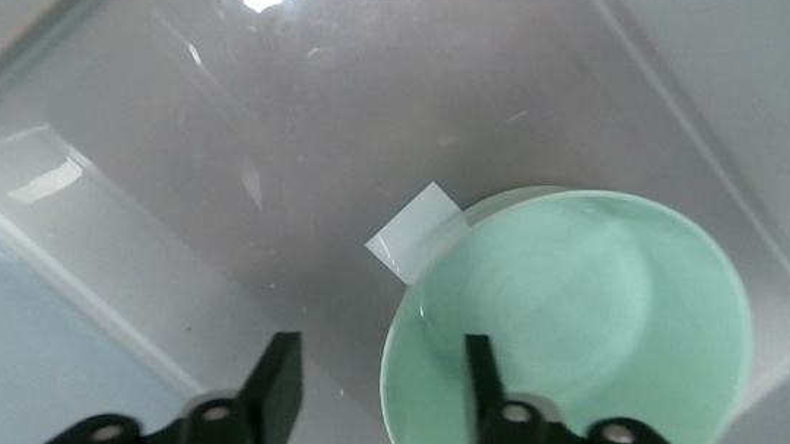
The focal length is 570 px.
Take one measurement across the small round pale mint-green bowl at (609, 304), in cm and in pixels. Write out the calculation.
True size ≈ 12.7 cm
Opposite edges: (383, 356), (750, 311)
Apparent size = sqrt((750 - 383)^2 + (356 - 311)^2) = 370 px
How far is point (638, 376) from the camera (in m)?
0.220
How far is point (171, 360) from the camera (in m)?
0.216
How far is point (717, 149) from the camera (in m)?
0.217
